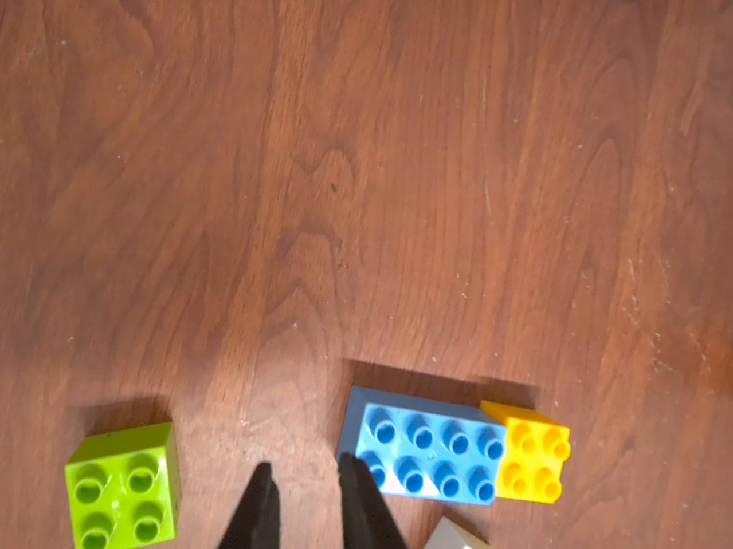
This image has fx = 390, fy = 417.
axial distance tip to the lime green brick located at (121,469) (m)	0.021
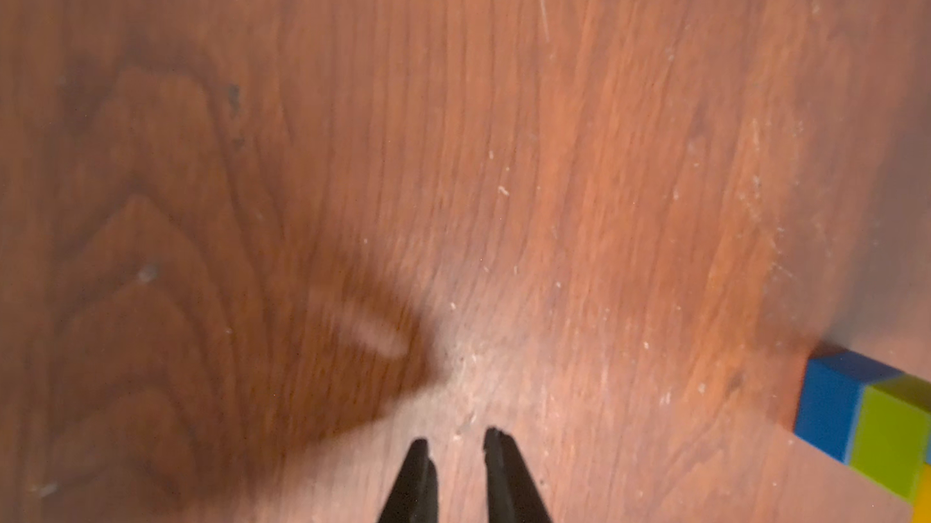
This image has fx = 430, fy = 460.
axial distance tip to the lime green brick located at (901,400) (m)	0.040
